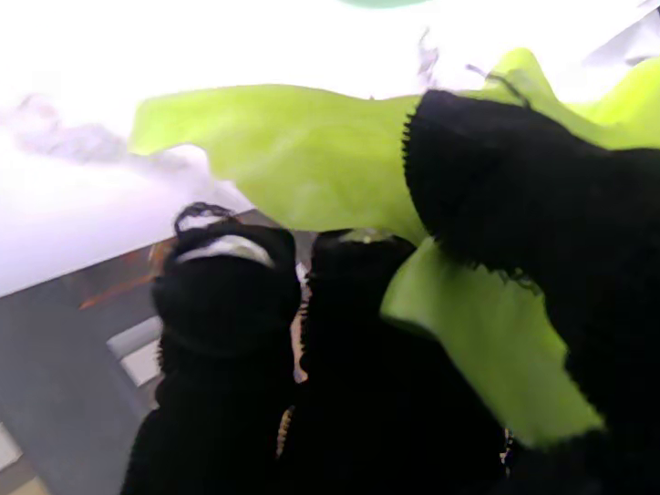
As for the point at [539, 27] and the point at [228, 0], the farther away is the point at [539, 27].
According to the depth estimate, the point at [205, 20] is 0.200 m from the camera.
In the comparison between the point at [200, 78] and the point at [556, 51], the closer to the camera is the point at [200, 78].
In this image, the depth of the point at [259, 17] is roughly 0.214 m.
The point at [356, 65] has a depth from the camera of 0.297 m.
